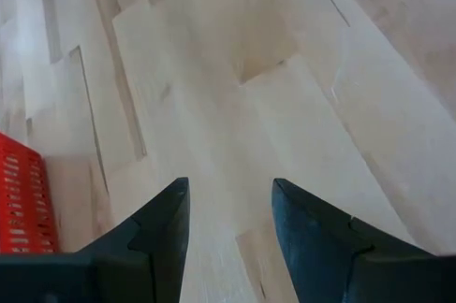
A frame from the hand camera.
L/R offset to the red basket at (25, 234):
5.6in to the left
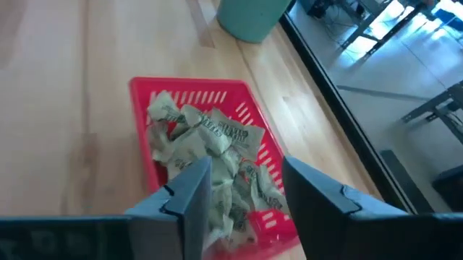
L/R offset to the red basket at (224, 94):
0.6in to the left
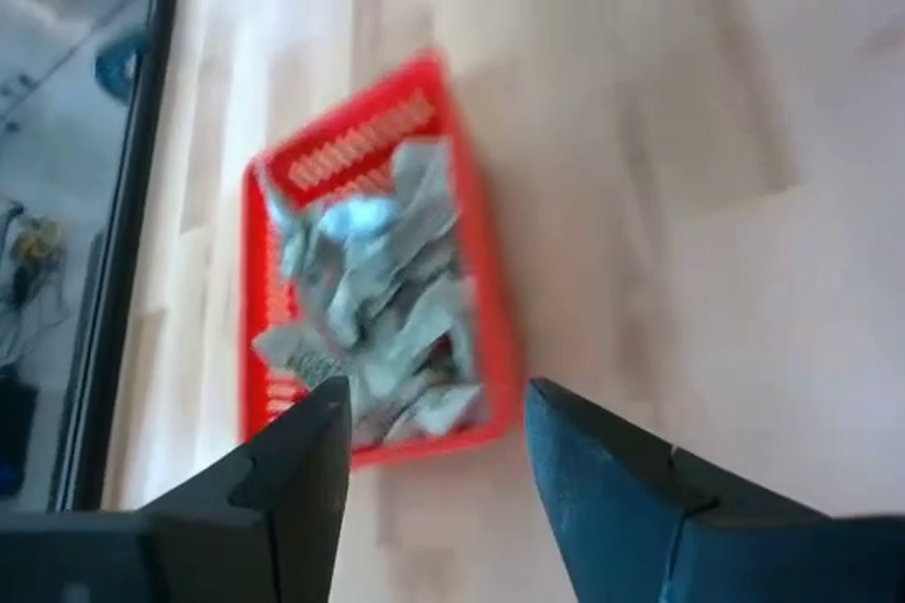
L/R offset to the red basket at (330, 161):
1.5in to the left
